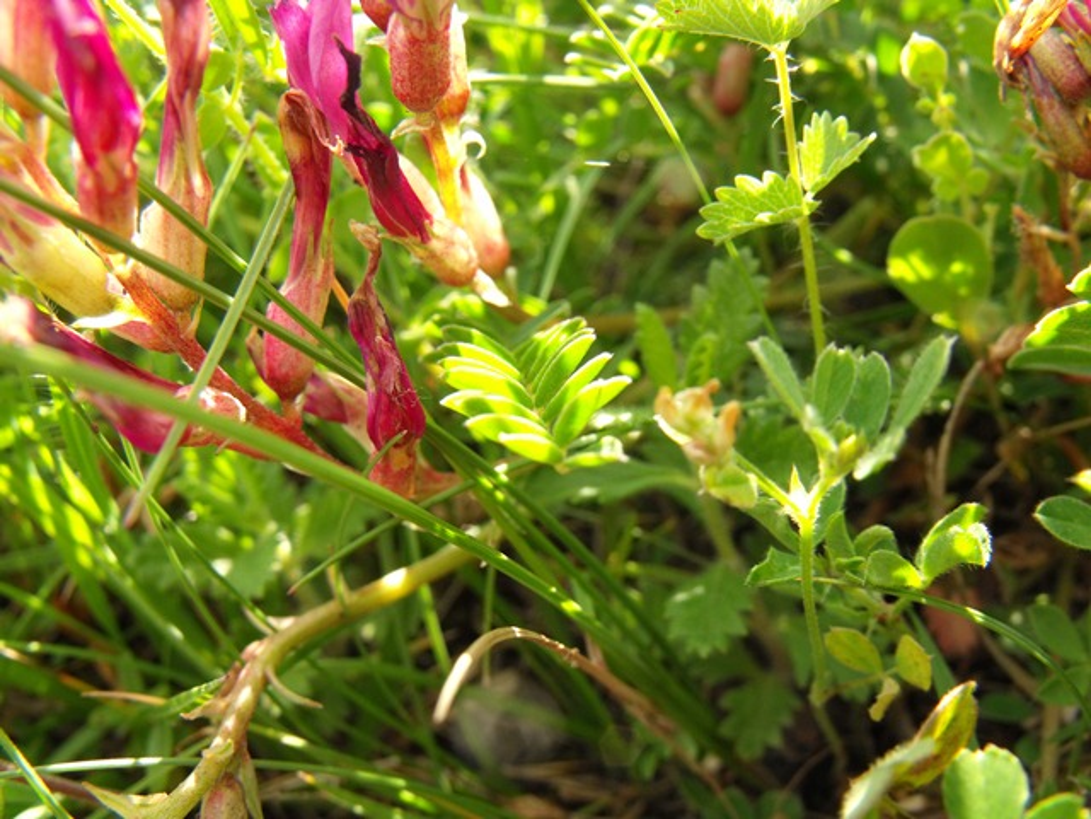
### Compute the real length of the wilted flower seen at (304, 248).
About 2.4 cm

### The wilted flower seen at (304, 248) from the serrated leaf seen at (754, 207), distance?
About 3.5 cm

